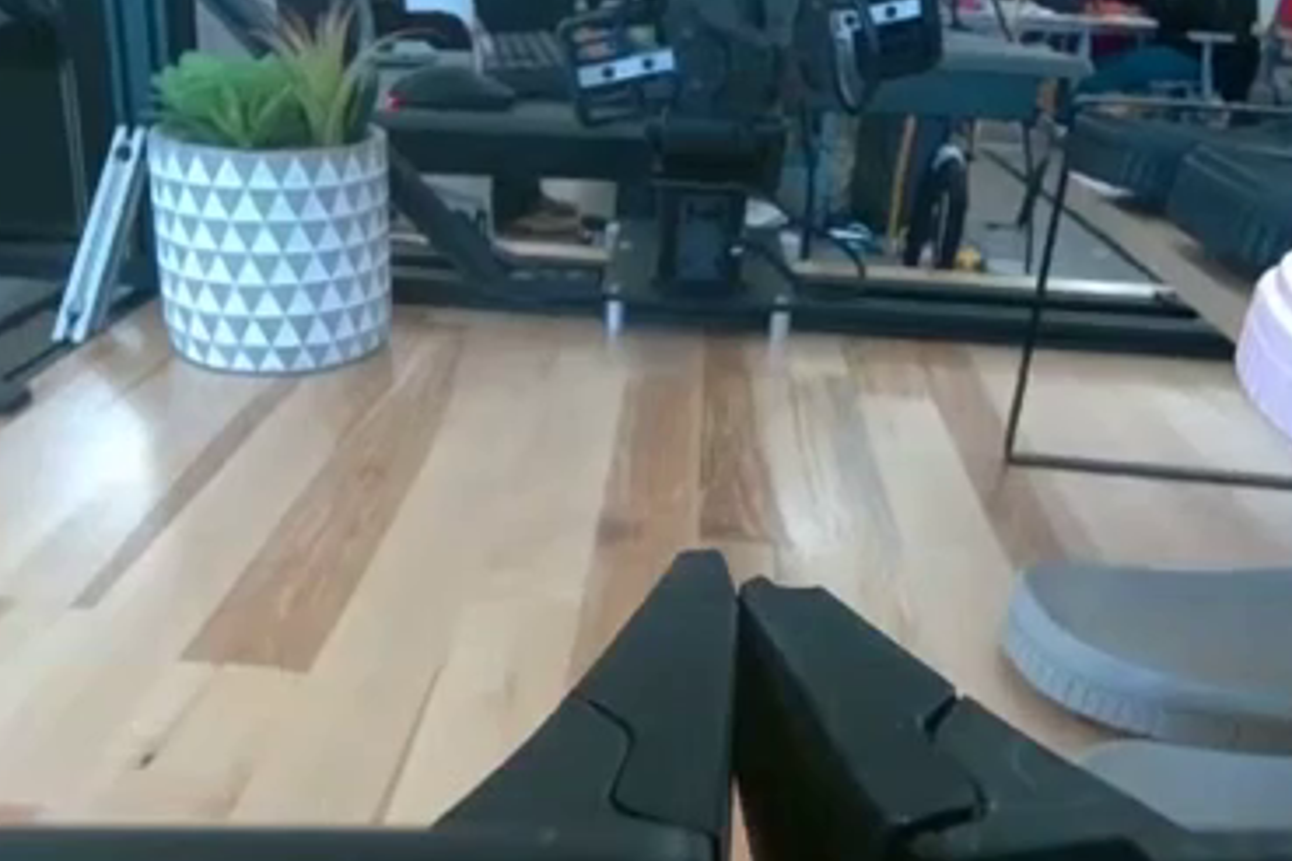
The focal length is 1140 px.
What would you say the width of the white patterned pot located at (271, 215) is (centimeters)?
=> 12.3cm
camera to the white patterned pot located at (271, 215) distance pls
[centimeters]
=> 59.8cm
